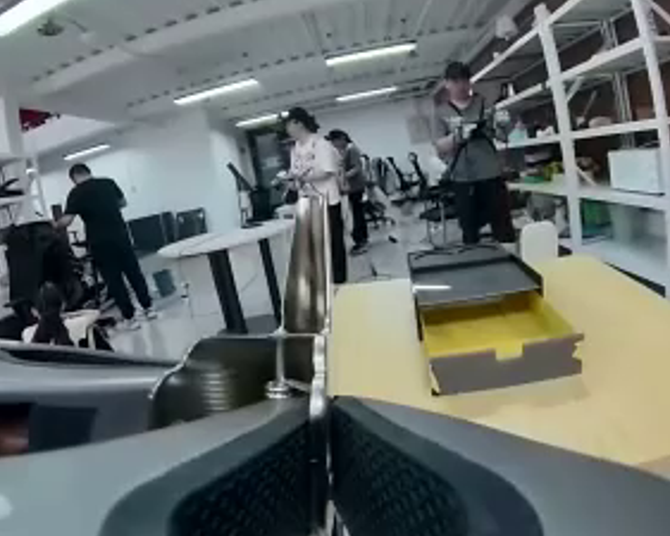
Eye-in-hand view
* **the drawer seen at (492, 320) camera distance:** 4.7 ft.
* **range to the surface at (616, 175):** 17.6 ft.
* **estimated depth of the surface at (635, 141):** 19.4 ft.
* **Euclidean the surface at (616, 175)–the surface at (36, 79):** 52.0 ft.
* **the surface at (13, 275) depth:** 21.2 ft.
* **closest to lens, the surface at (36, 79) or the surface at (649, 244):** The surface at (649, 244).
* **foreground pick, the surface at (144, 20) vs the surface at (67, 17):** The surface at (67, 17).
